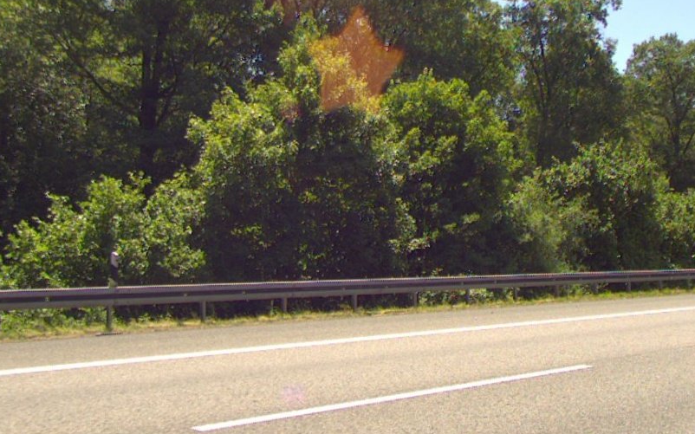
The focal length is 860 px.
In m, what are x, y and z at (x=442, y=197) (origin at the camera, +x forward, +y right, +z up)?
(27.49, 2.95, 0.59)

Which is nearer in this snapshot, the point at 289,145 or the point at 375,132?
the point at 289,145

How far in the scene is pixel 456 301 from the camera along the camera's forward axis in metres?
20.7

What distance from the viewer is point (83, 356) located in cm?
1063

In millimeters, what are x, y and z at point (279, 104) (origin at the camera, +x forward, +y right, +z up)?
(24767, -1982, 3112)

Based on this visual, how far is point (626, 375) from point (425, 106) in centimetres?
2181

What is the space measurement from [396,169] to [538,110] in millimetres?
58787

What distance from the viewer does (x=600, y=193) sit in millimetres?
32924

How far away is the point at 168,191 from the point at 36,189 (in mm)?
14636

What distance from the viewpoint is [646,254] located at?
33909 mm

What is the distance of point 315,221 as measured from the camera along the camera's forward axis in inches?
941

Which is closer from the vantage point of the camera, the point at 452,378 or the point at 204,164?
the point at 452,378

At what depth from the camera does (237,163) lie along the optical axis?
2213cm

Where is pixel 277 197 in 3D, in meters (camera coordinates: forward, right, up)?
(24.84, -2.04, 0.55)

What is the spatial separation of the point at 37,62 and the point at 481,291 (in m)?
22.1

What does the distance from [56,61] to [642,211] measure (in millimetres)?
26082

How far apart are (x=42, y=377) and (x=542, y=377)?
214 inches

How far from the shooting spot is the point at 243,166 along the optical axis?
868 inches

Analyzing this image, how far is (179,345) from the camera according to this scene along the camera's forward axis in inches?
468

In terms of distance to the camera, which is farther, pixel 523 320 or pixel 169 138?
pixel 169 138

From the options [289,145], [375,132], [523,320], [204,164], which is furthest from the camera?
[204,164]

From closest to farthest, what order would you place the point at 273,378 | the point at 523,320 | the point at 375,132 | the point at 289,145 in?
the point at 273,378
the point at 523,320
the point at 289,145
the point at 375,132

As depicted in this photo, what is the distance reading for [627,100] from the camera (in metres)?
70.1
